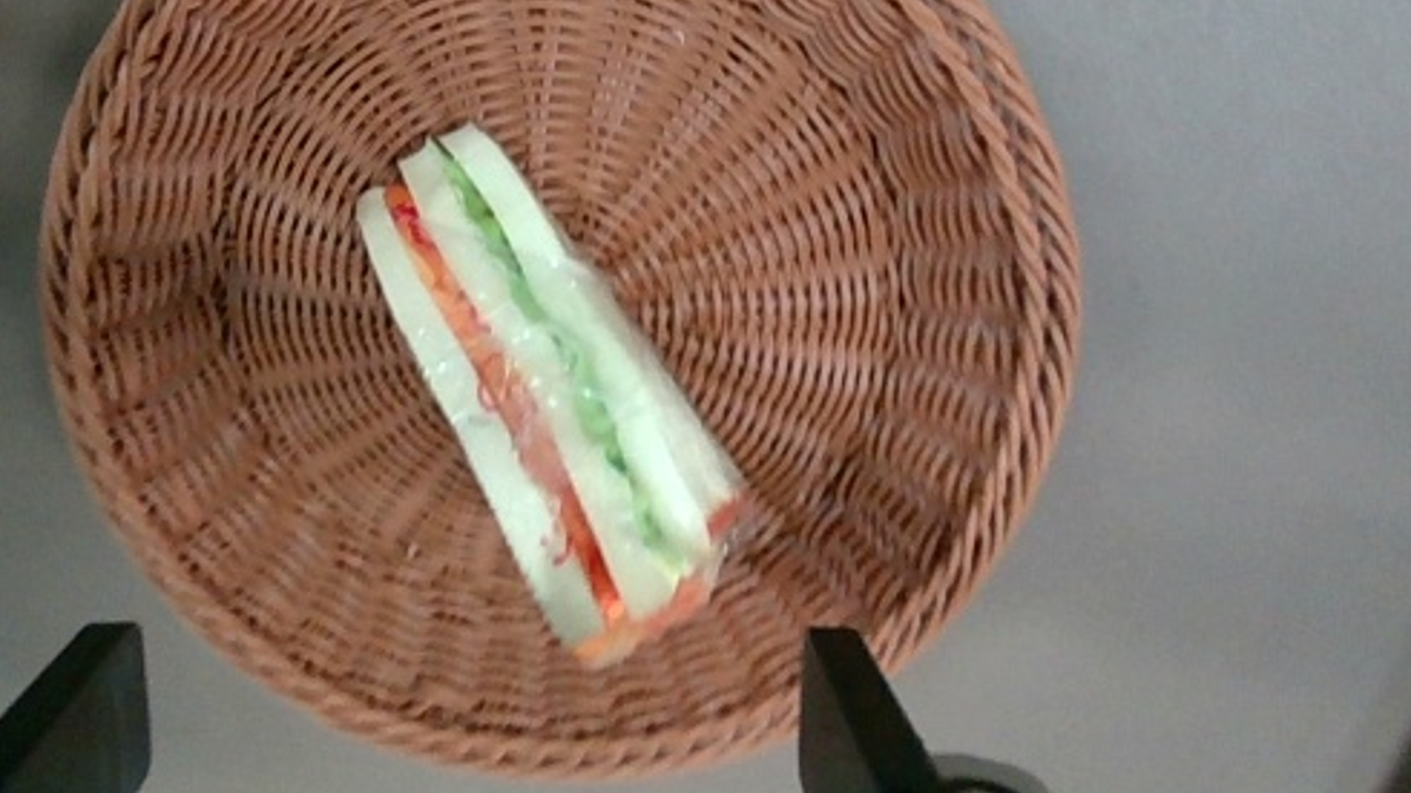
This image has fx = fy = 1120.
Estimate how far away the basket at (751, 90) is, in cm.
31.4
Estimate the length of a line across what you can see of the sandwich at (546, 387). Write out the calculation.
Physical size ≈ 5.4 cm
Edge pixels: (457, 436), (641, 336)
Apparent size = √((641 - 457)² + (436 - 336)²) = 209 px
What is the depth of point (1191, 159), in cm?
34.3
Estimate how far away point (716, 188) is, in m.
0.337
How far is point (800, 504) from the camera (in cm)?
36.8
